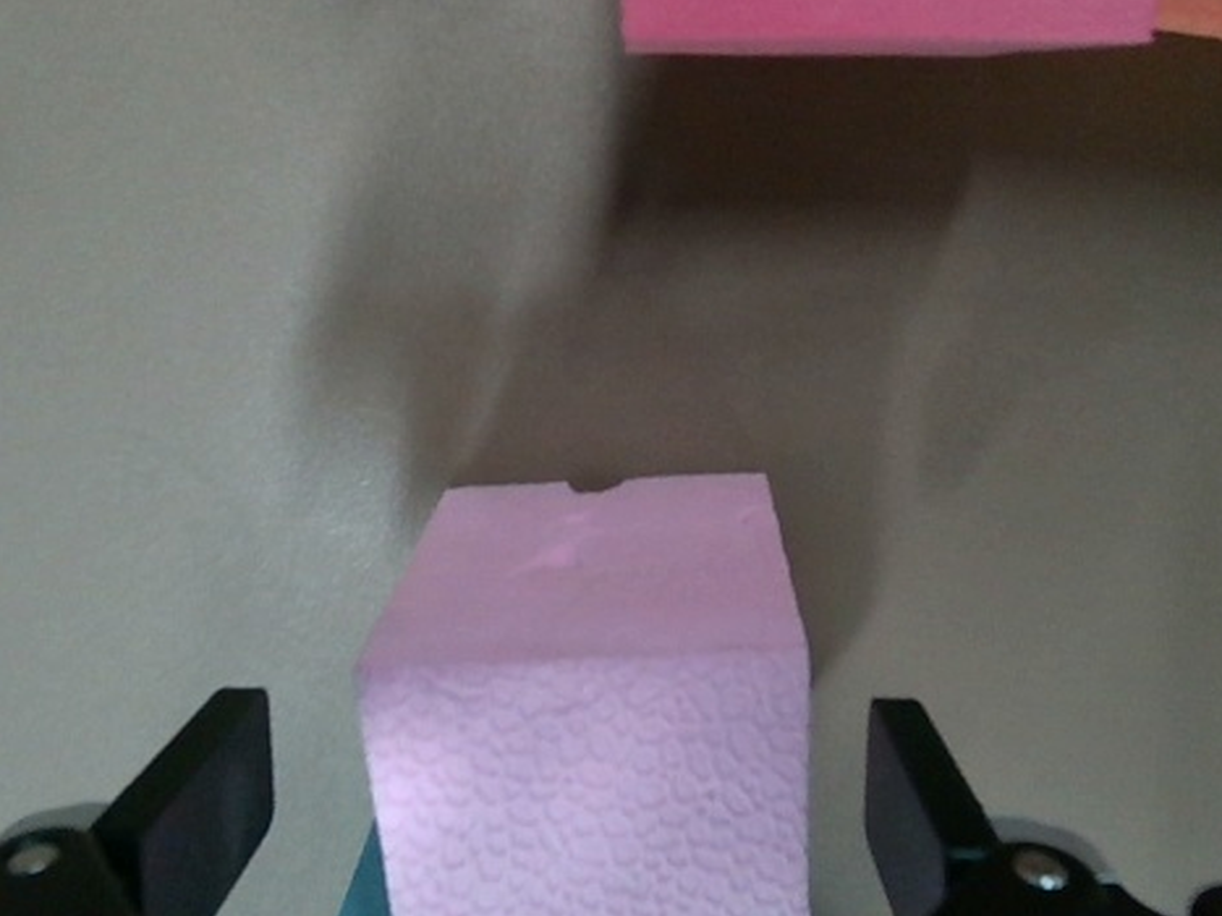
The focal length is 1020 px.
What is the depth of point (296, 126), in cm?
17.4
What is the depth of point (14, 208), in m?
0.179
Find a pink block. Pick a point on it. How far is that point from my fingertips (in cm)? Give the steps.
Where the fingertips would meet: at (569, 750), depth ≈ 16.4 cm
Pink block: at (587, 681), depth ≈ 13.1 cm
Ahead = object depth - fingertip depth = 13.1 - 16.4 = -3.3 cm
Right of the fingertips ≈ 0.4 cm
Down from the fingertips ≈ -2.1 cm
Distance = √(ahead² + right² + down²) = √((-3.3)² + 0.4² + (-2.1)²) = 3.9 cm
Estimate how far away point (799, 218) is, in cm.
17.7
